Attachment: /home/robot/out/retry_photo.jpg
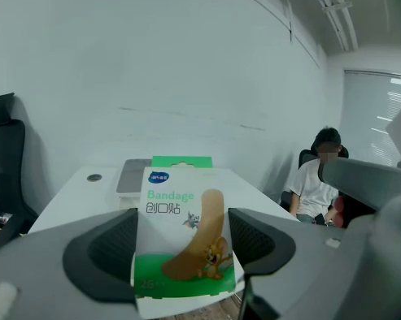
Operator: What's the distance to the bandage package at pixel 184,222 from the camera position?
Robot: Approximately 8.2 centimetres
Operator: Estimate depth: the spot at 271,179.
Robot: Approximately 123.9 centimetres
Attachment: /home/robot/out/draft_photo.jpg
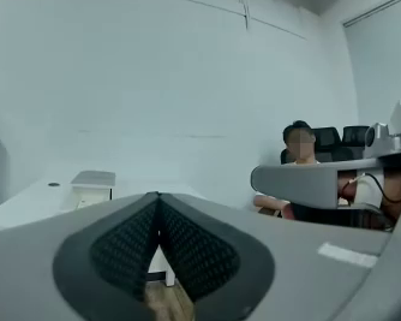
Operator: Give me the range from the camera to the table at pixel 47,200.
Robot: Approximately 63.5 centimetres
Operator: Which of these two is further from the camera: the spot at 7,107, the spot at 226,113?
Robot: The spot at 226,113
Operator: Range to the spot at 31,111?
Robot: Approximately 76.1 centimetres
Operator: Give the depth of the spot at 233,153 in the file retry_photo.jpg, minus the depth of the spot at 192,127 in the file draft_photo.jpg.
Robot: -36.6 centimetres
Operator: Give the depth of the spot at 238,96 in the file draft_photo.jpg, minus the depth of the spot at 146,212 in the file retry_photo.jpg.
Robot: 128.6 centimetres
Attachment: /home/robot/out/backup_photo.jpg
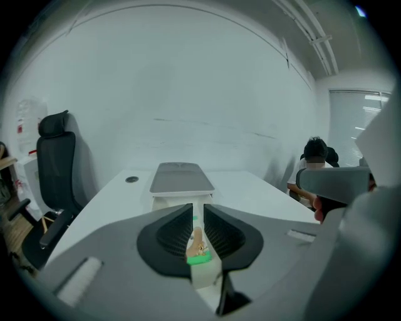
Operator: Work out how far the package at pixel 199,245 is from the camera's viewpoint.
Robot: Approximately 15.8 centimetres
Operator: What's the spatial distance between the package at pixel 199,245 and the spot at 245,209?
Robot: Approximately 23.7 centimetres
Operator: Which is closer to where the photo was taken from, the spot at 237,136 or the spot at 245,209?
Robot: The spot at 245,209
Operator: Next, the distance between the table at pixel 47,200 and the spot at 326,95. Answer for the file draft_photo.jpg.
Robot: Approximately 267.5 centimetres
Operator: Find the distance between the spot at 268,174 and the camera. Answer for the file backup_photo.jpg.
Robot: Approximately 86.0 centimetres
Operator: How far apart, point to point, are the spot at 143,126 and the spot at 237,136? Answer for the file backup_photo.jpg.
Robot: Approximately 60.4 centimetres
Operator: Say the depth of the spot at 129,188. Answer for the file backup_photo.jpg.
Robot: Approximately 34.3 centimetres
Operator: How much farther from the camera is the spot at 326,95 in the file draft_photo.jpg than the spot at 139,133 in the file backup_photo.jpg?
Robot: 147.1 centimetres
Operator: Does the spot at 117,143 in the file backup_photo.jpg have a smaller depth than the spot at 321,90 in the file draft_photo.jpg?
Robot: Yes
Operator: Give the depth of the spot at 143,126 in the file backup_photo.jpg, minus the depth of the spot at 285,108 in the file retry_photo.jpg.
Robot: -50.1 centimetres
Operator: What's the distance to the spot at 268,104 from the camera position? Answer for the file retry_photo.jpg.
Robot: Approximately 85.4 centimetres
